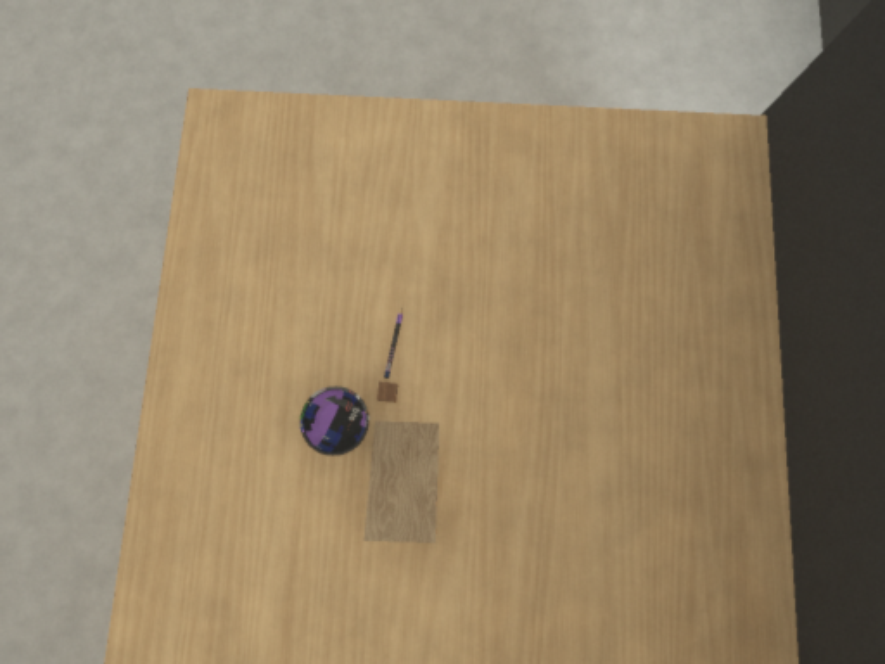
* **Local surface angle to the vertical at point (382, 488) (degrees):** 70 degrees
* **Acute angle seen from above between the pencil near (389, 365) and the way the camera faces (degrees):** 11 degrees
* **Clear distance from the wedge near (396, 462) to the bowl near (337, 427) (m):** 0.016 meters
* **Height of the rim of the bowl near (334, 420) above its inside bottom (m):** 0.036 meters
